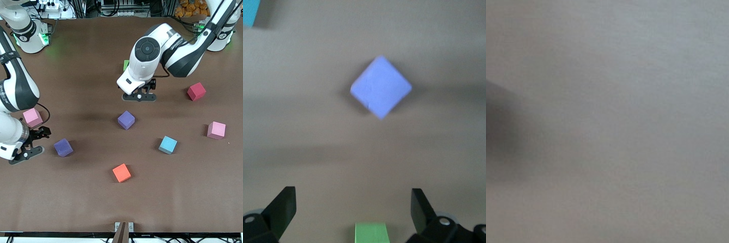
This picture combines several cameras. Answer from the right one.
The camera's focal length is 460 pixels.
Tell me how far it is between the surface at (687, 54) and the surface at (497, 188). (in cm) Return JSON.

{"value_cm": 15}

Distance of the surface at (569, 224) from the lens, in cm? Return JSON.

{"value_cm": 31}

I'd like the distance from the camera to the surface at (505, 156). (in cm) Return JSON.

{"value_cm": 30}

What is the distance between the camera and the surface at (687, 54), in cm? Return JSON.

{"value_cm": 30}

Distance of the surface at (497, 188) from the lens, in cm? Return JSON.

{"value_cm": 30}

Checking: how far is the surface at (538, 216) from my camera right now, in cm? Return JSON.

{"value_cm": 31}

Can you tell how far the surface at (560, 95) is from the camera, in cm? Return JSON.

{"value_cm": 29}

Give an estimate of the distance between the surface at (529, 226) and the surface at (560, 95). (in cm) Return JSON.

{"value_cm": 9}

